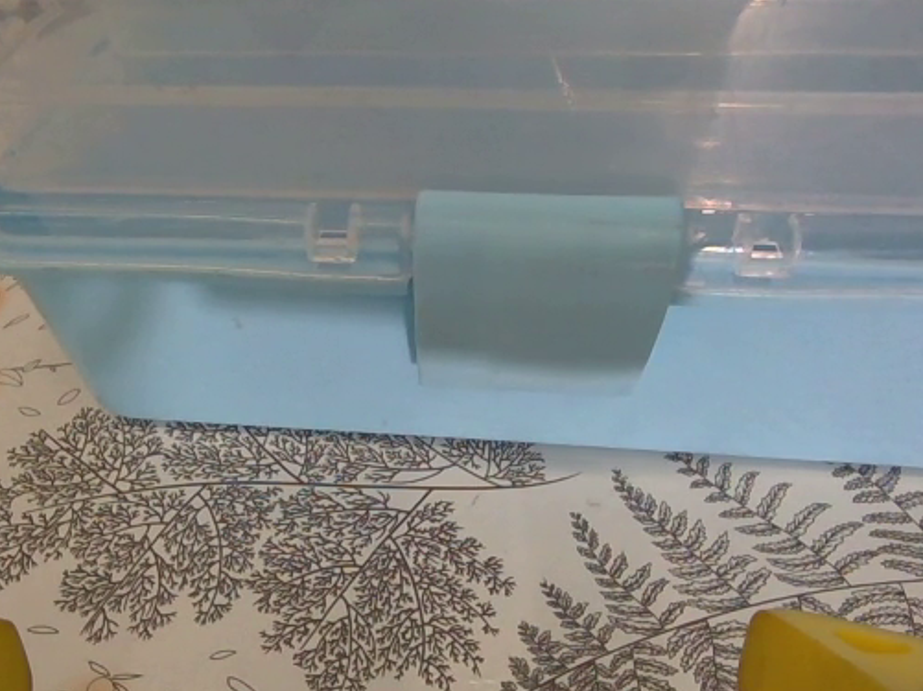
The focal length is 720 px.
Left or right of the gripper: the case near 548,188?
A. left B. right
B
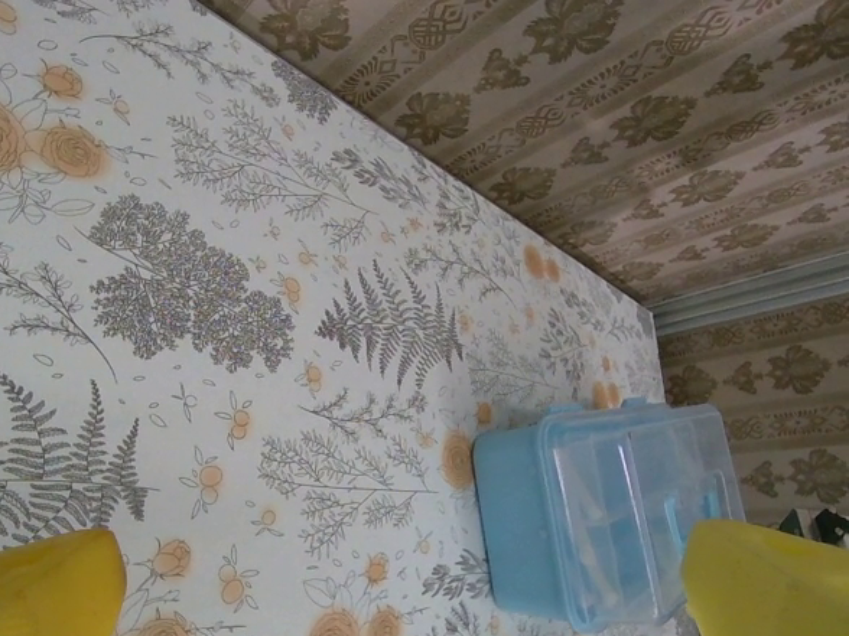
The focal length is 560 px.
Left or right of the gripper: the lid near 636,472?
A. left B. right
B
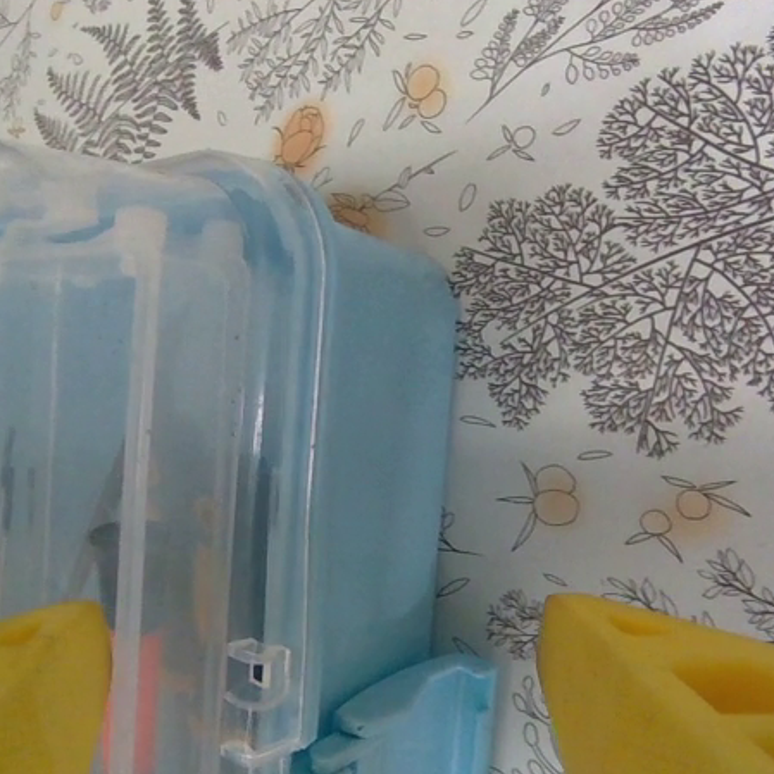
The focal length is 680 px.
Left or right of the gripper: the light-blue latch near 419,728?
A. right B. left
A
